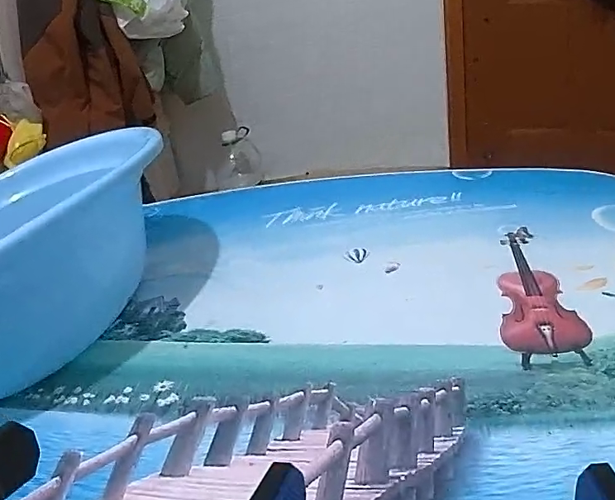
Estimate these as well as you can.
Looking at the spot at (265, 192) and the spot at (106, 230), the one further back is the spot at (265, 192).
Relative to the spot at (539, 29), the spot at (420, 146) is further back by 310 millimetres.
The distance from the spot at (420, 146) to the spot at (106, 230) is 1527 millimetres.
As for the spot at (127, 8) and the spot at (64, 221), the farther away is the spot at (127, 8).
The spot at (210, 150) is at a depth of 1826 millimetres.
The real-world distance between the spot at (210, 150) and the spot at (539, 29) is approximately 1187 millimetres.
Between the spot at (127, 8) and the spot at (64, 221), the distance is 1091 millimetres.
